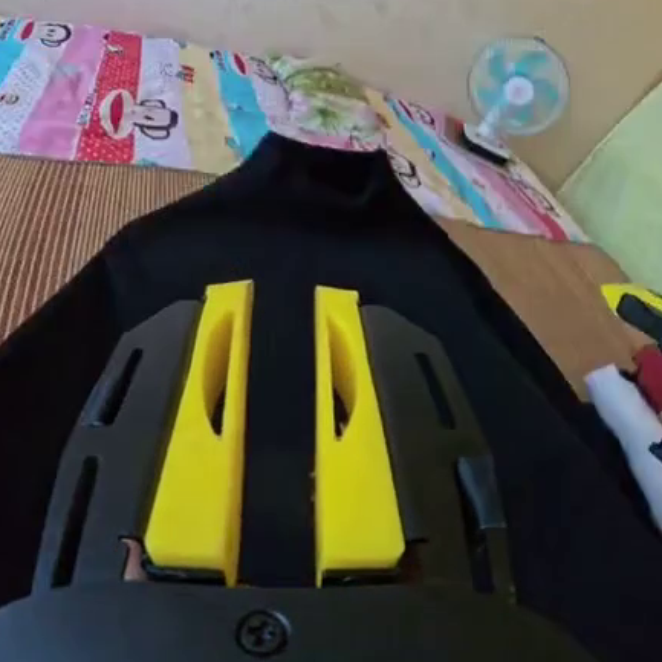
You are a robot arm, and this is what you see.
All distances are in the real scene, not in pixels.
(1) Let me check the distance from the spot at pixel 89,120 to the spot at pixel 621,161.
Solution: 2.909m
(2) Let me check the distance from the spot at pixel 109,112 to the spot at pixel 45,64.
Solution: 0.368m
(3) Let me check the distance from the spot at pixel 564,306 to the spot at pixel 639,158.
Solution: 1.931m
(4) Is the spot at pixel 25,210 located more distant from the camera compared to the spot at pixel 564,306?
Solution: nope
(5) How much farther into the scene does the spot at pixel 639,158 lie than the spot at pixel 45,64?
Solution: 1.277m
